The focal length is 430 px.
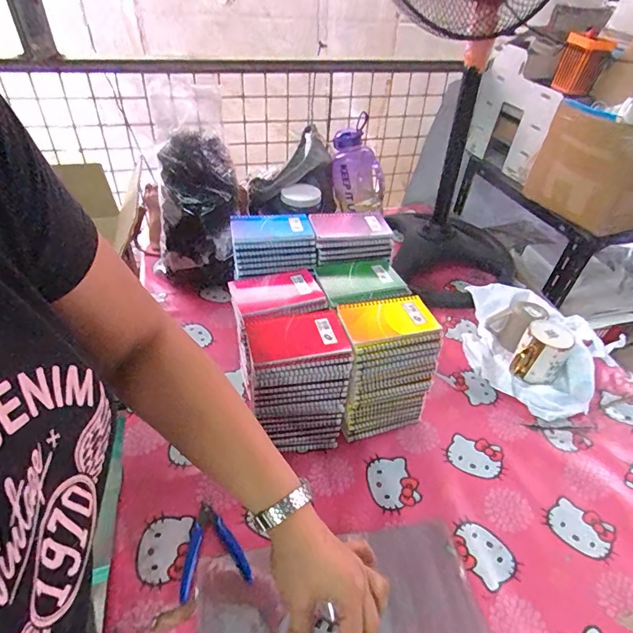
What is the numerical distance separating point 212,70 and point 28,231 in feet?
2.873

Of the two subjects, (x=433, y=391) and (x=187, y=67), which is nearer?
(x=433, y=391)

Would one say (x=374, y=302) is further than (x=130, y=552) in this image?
Yes

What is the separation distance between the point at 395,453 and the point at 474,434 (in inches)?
5.49

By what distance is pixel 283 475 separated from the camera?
390 mm

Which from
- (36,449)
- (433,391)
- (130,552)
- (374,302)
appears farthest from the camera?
(433,391)

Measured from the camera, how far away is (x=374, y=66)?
100.7 centimetres

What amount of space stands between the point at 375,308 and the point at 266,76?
695 millimetres

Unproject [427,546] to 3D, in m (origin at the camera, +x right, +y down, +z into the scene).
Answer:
(0.145, 0.301, 0.557)

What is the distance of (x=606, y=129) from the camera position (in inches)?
31.08

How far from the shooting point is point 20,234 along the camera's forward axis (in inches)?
9.53

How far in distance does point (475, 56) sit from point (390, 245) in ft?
1.341

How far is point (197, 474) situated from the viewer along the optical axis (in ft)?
2.025

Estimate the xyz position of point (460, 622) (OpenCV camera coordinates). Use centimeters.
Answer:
(16.8, 35.8, 49.7)

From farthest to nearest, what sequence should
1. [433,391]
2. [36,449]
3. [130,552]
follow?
[433,391] > [130,552] > [36,449]

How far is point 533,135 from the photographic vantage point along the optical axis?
101.5cm

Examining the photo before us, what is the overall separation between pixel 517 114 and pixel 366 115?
37.1 cm

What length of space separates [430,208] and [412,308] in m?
0.761

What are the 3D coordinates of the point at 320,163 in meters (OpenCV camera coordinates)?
(0.010, -0.367, 1.019)

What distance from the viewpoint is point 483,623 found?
0.498 meters

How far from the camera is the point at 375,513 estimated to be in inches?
23.33

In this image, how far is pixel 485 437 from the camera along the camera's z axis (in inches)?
27.14

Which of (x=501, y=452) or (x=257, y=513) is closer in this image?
(x=257, y=513)
